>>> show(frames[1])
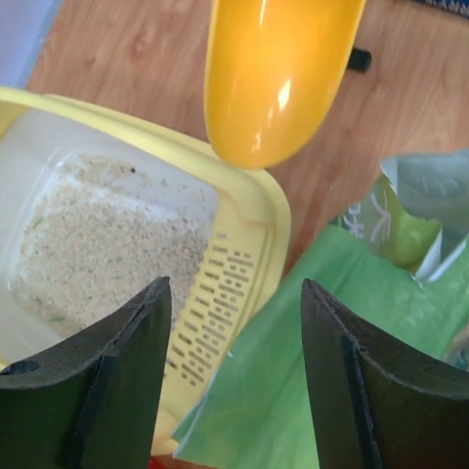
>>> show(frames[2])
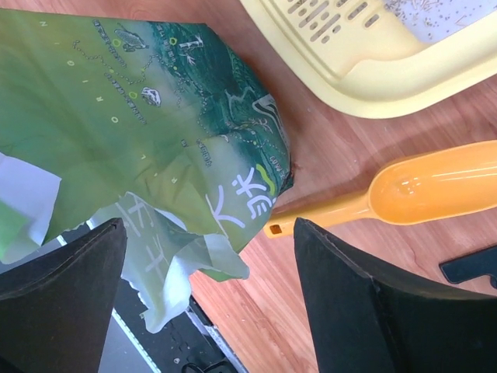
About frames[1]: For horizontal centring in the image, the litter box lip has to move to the right.
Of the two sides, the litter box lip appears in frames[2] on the right.
